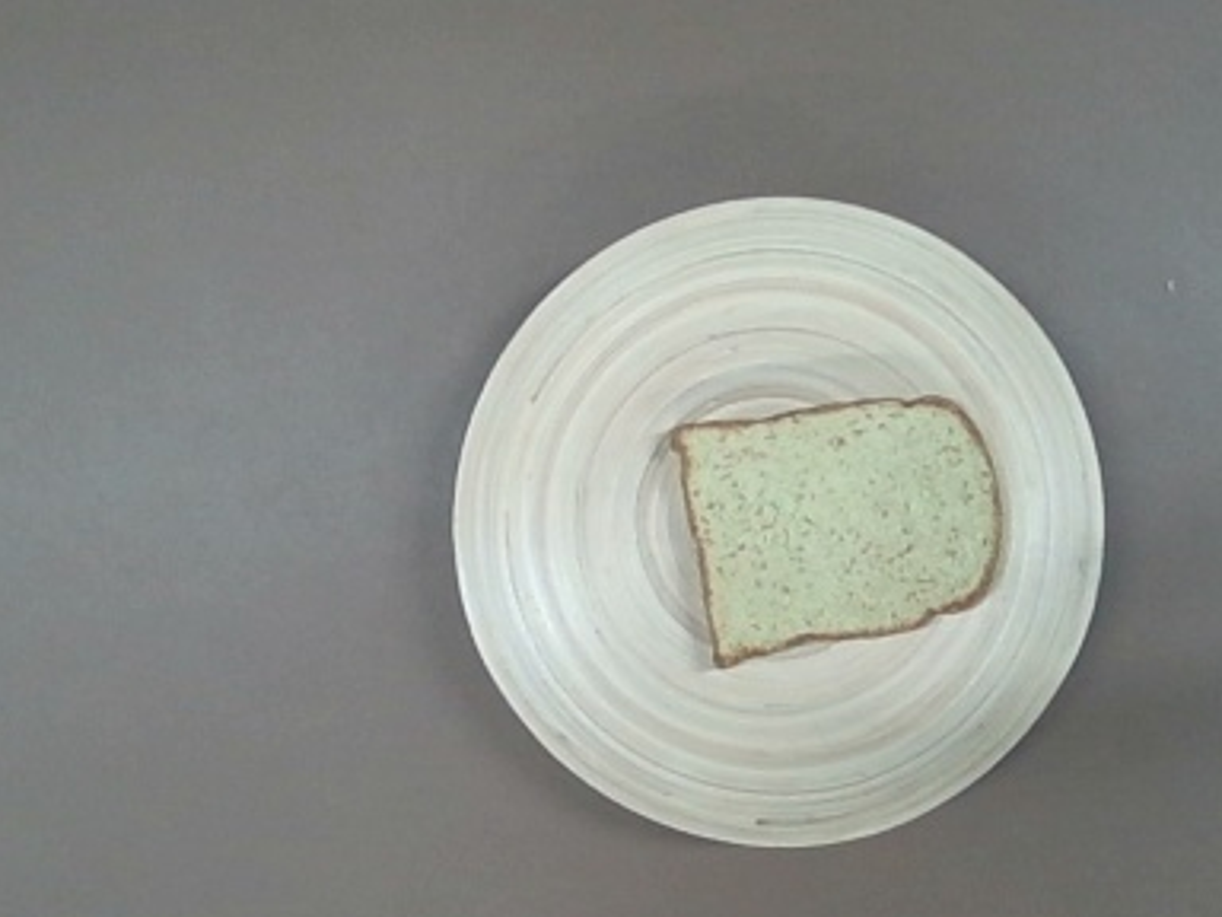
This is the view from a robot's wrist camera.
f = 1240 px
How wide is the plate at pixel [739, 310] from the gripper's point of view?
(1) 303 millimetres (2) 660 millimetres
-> (1) 303 millimetres
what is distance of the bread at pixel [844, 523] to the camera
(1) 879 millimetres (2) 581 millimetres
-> (2) 581 millimetres
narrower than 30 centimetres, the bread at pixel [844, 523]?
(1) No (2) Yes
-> (2) Yes
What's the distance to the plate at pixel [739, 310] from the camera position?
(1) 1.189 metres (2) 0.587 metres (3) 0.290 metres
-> (2) 0.587 metres
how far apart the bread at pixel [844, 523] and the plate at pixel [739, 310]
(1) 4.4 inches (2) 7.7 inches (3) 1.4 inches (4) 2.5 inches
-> (1) 4.4 inches
